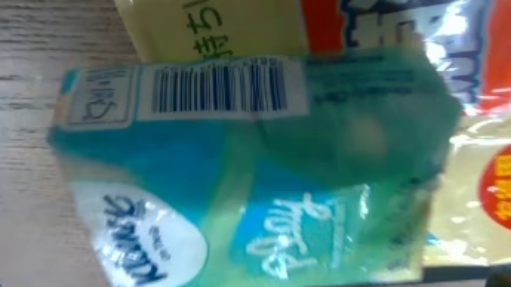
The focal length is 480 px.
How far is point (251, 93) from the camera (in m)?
0.089
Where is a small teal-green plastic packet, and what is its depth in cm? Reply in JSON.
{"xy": [254, 163], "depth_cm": 8.4}
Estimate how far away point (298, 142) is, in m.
0.085
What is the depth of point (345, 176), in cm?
8.4
